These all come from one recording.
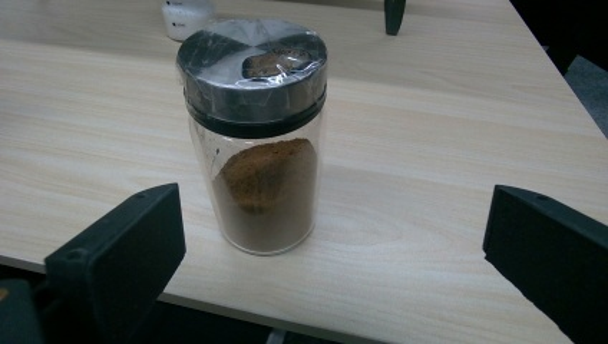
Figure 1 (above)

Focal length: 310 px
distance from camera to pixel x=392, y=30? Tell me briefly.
Roughly 417 millimetres.
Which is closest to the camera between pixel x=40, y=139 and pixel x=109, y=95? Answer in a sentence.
It's pixel x=40, y=139.
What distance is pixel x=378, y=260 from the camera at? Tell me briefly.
195 millimetres, roughly.
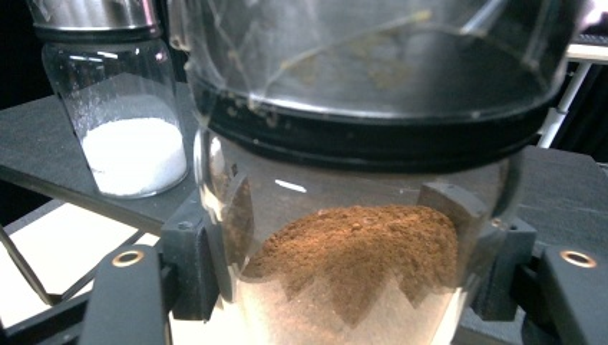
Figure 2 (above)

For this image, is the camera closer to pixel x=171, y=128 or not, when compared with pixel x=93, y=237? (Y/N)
Y
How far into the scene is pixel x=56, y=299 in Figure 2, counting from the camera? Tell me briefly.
Depth: 349 millimetres.
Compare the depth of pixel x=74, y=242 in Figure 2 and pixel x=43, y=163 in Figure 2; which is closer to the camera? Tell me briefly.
Looks like pixel x=43, y=163 in Figure 2.
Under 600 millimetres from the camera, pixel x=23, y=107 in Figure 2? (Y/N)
Y
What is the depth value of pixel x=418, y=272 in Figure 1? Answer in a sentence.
The camera is 190 millimetres from pixel x=418, y=272 in Figure 1.
